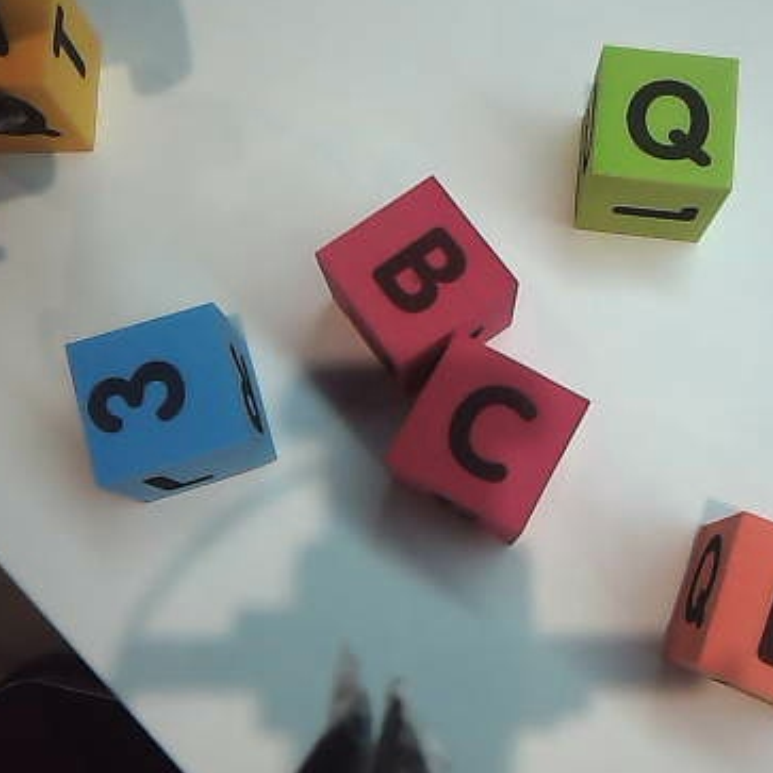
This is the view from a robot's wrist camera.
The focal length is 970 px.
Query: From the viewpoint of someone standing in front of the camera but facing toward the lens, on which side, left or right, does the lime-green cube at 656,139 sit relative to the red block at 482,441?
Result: left
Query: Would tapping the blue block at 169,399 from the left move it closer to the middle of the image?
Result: yes
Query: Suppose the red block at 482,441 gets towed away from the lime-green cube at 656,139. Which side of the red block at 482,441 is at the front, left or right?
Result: left
